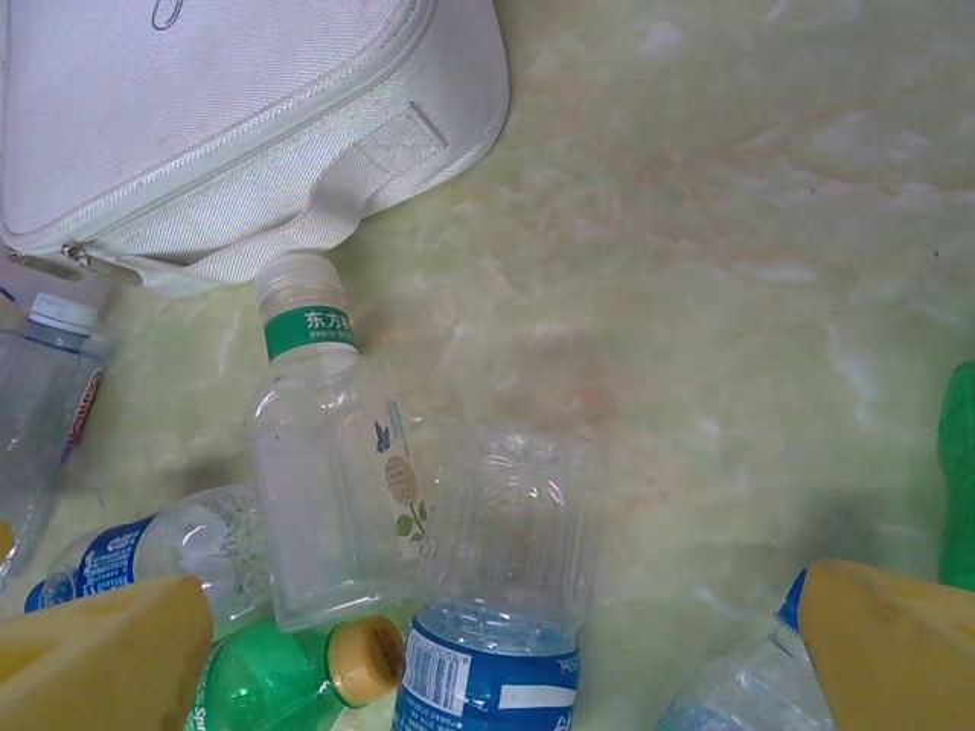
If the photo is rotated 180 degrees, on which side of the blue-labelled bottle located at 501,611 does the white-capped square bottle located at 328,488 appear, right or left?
Right
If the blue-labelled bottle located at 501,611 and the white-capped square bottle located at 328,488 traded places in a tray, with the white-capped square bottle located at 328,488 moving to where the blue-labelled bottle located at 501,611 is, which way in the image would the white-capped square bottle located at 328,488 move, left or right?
Right
